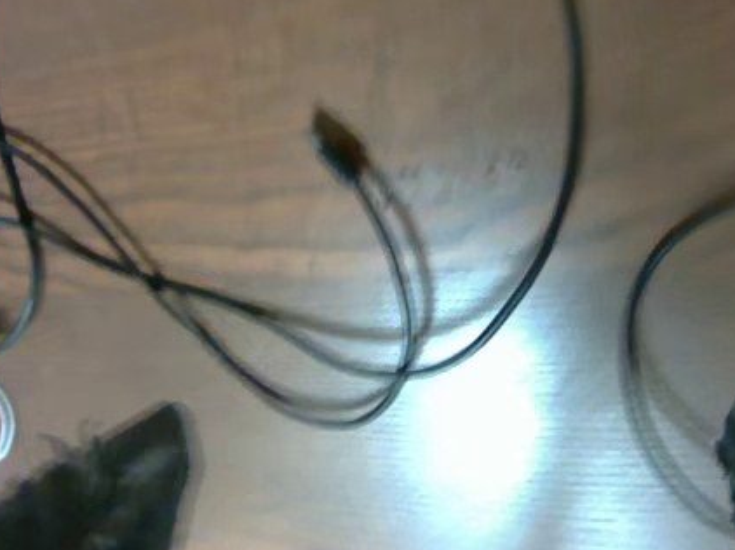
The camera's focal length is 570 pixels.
For the fingers to line up with the small plug, the hand should shift 5.1 centimeters left.
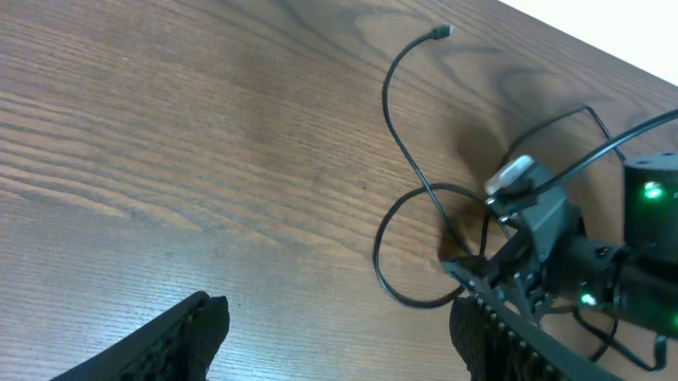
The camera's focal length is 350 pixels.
For the fingers to line up with the small plug, the hand should shift 11.8 centimeters right.
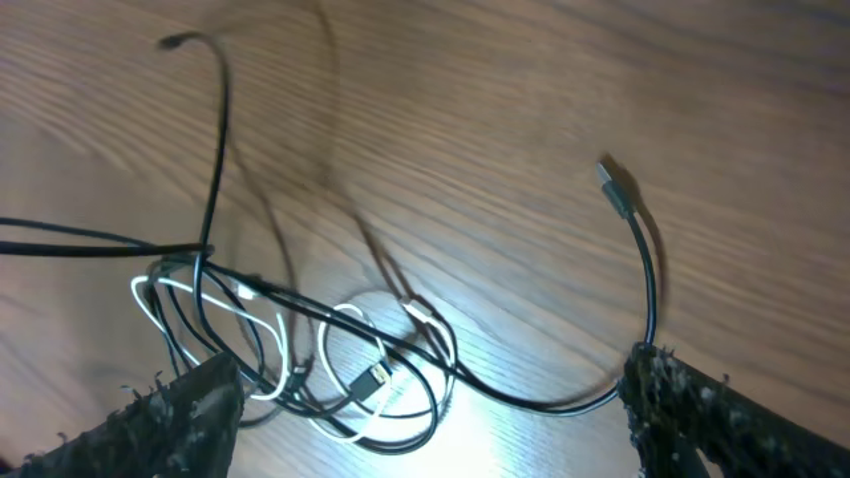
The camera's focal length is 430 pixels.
For the fingers to line up with the small plug @ x=615, y=193, the hand should shift 11.3 centimeters right.
